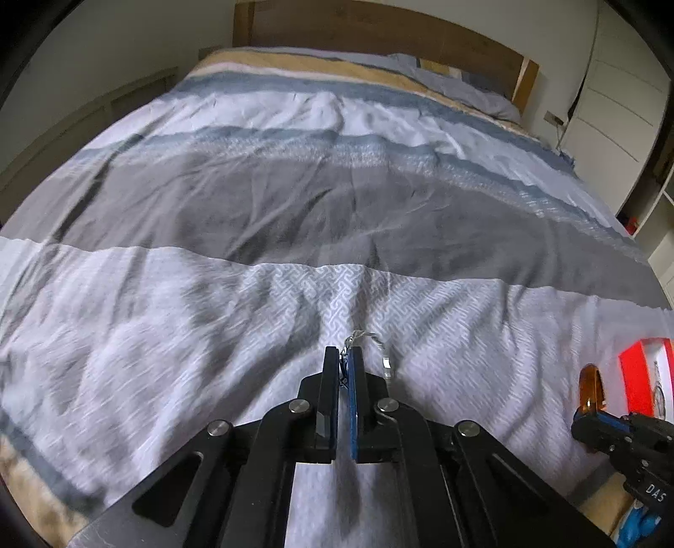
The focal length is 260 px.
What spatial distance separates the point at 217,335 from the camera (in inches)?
5.08

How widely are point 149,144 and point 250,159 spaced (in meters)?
0.214

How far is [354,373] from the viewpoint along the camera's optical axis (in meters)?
0.100

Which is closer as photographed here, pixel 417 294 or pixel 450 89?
pixel 417 294

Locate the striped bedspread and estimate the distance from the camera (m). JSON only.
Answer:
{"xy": [294, 211], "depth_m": 0.201}

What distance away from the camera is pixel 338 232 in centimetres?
19.4

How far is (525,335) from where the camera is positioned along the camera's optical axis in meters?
0.158

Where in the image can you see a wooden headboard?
[379, 30]

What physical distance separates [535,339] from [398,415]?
0.156 m

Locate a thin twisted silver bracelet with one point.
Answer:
[383, 352]

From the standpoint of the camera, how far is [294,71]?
741 mm

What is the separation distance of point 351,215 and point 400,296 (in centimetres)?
8.4

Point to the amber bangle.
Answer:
(590, 385)

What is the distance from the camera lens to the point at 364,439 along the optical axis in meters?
0.068

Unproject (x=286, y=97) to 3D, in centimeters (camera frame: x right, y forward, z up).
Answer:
(-13.0, 47.2, 43.8)

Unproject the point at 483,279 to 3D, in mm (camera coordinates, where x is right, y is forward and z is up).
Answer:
(113, 187, 6)

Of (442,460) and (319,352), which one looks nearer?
(442,460)

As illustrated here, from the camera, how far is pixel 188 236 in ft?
0.553

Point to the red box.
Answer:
(631,371)

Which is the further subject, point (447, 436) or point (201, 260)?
point (201, 260)

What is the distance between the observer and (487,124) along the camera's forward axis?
702mm
